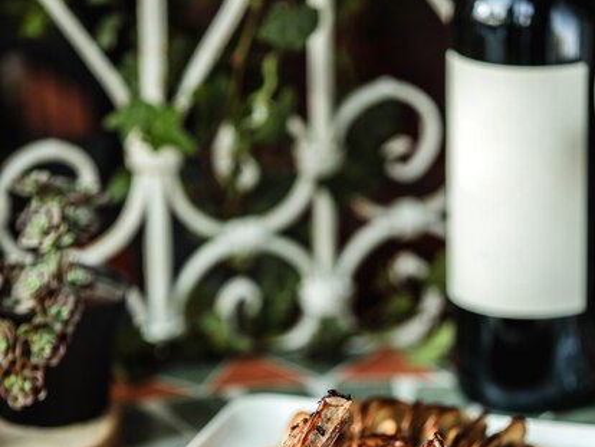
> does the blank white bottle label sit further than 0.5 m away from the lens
yes
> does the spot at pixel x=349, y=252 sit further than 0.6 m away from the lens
yes
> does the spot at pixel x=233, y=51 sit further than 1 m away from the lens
yes
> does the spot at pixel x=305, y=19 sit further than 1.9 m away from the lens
no
